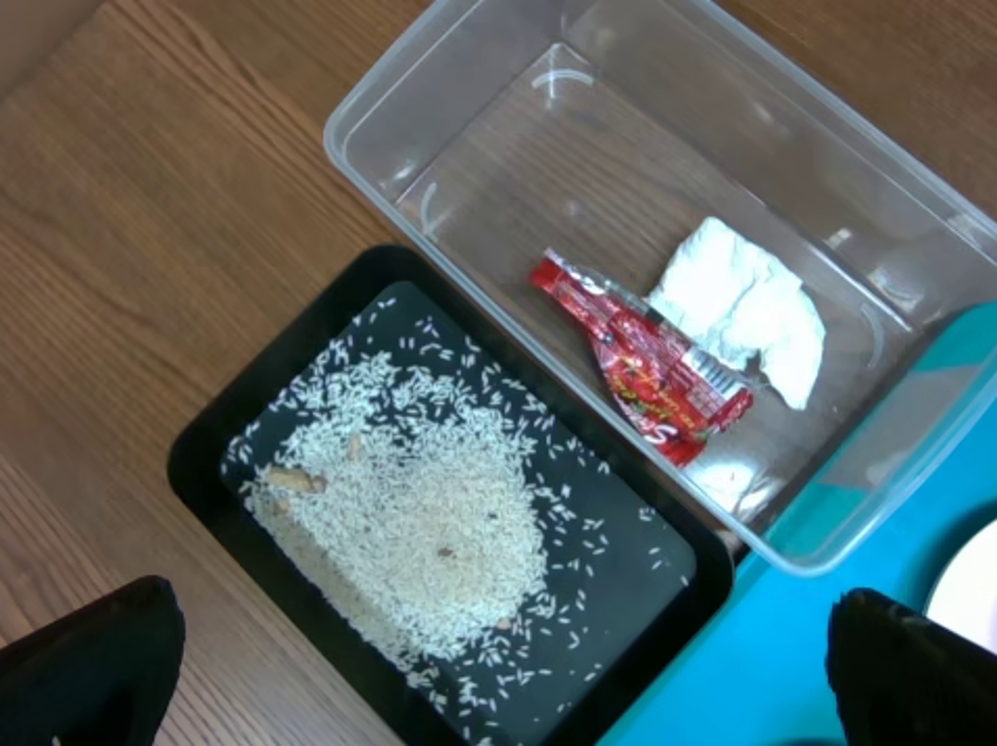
To place the red wrapper at the black tray at (x=647, y=638), would a person move it down or up in the picture?
down

Considering only width, is the white napkin at (x=731, y=299) too wide to pass between fingers opened to 3.6 cm? Write 1 for yes and 0 for no.
1

In image coordinates, must the white napkin at (x=731, y=299) move up or down to reach the black tray at (x=647, y=638)?
down

